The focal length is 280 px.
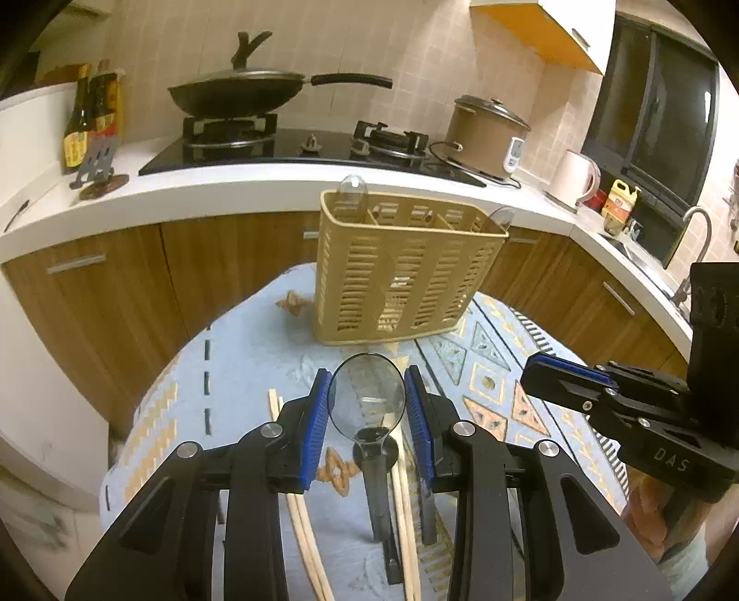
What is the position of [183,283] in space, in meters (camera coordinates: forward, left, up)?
(0.402, 0.311, 0.039)

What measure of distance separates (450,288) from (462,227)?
8.5 cm

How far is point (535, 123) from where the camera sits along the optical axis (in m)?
1.00

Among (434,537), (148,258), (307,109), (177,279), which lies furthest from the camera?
(307,109)

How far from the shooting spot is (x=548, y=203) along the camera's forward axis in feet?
2.61

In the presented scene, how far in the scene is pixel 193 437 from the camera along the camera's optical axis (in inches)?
7.71

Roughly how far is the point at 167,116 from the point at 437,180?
825 mm

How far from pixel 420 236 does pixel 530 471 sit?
0.646 ft

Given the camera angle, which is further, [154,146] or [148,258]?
[154,146]

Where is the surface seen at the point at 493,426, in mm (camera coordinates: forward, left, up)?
(262, -131, -127)

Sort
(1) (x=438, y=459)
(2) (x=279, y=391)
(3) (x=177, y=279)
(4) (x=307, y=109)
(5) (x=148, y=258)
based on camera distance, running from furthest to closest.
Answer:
(4) (x=307, y=109)
(3) (x=177, y=279)
(5) (x=148, y=258)
(2) (x=279, y=391)
(1) (x=438, y=459)

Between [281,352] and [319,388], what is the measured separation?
0.19m

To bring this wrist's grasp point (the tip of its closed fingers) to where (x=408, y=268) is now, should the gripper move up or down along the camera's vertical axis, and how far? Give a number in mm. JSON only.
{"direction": "up", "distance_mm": 68}

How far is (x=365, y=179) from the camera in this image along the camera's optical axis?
414 millimetres

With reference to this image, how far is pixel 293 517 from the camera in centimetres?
17.0

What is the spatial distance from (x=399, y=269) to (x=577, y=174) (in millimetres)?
1051

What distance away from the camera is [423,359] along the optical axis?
31.3 cm

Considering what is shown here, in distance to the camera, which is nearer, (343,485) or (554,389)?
(554,389)

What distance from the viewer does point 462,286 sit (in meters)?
0.30

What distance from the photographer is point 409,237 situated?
0.23 m

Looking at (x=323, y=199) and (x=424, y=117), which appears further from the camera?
(x=424, y=117)

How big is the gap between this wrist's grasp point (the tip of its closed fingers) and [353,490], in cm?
13.4

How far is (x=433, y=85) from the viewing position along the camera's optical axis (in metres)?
0.81

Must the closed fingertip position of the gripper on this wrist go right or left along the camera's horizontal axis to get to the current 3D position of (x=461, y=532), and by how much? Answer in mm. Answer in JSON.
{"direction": "right", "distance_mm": 21}

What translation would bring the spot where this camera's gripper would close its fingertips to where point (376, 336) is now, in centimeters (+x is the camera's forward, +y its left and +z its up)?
(18.1, -0.9, 0.2)

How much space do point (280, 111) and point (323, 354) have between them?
830 millimetres

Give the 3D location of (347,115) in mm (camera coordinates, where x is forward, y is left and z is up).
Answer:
(811, 73, 650)
